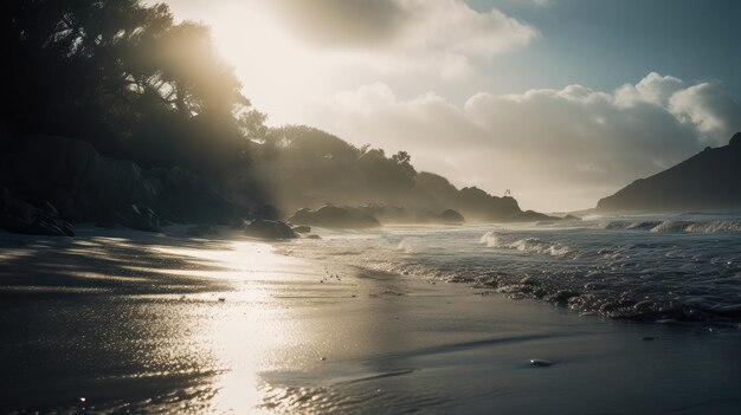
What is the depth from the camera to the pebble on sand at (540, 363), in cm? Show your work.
Opposite edges: (528, 362), (553, 364)
True size parallel to the image plane ≈ 14.1 cm
Size in pixels = √((553 − 528)² + (364 − 362)²) = 25 px
Focal length ≈ 540 px
Distance = focal length × true size / size in pixels = 540 × 14.1 / 25 = 304.6 cm
